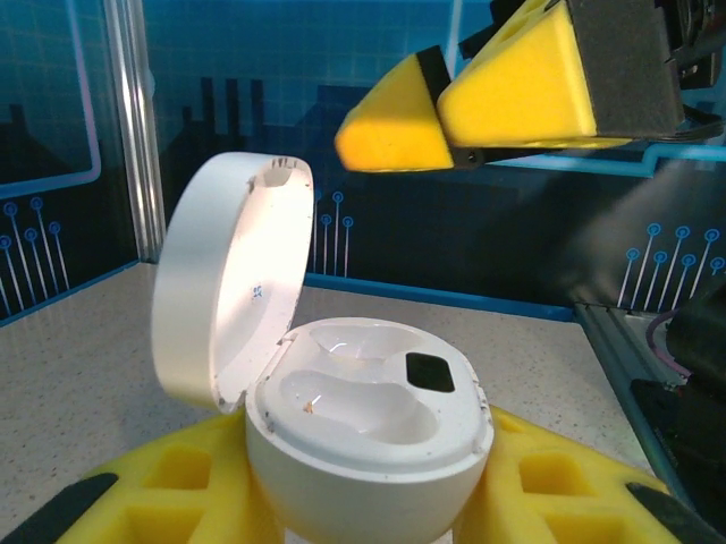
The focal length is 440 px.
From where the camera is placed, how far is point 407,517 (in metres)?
0.057

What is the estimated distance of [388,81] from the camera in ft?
0.665

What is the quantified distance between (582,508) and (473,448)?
15 mm

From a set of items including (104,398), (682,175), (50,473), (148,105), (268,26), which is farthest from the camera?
(148,105)

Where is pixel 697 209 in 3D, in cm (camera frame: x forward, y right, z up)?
(59.7, 45.7, 8.5)

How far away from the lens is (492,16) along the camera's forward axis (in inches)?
7.33

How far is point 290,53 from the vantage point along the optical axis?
0.651 metres

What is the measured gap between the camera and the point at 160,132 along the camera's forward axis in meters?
0.740

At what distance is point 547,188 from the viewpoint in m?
0.633

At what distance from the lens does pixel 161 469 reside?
2.51 inches

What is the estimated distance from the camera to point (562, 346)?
21.59 inches

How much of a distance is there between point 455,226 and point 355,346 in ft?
2.025

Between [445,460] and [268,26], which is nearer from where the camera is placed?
[445,460]

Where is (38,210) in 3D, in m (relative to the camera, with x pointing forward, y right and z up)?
(0.597, -0.444, 0.084)

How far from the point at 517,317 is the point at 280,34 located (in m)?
0.535

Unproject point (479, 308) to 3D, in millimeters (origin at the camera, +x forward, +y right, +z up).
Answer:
(695, 183, -59)

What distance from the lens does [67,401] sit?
16.02 inches

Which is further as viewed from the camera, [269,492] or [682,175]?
[682,175]

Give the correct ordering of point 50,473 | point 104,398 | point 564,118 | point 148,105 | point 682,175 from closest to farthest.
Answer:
point 564,118 → point 50,473 → point 104,398 → point 682,175 → point 148,105

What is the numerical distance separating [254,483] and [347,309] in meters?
0.554

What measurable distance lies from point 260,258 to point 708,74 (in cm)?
25.4

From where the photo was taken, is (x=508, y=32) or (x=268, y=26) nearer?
(x=508, y=32)

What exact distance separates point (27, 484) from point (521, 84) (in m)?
0.408
